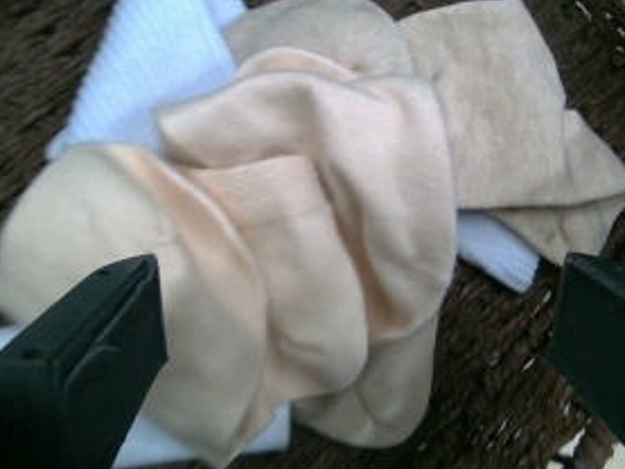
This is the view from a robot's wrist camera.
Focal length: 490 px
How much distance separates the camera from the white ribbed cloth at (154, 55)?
Roughly 16.0 cm.
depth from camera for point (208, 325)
Roughly 12.6 cm.
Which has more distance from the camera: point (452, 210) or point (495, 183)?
Point (495, 183).
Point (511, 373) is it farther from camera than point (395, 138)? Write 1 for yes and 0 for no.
1
